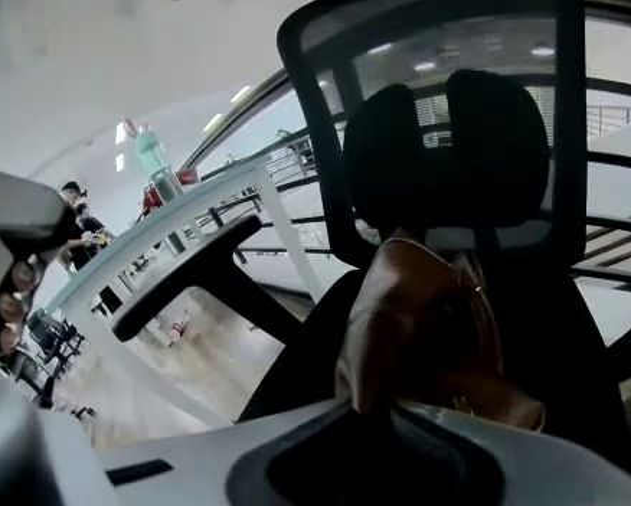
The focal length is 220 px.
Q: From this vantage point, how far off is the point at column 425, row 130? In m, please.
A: 0.283 metres.
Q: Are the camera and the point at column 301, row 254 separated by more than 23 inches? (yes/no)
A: Yes.
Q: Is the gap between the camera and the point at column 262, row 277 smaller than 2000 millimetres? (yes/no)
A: Yes.
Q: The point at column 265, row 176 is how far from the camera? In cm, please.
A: 80.3 centimetres.
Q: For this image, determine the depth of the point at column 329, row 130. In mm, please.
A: 371 millimetres.
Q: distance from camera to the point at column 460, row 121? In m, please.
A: 0.250 metres.
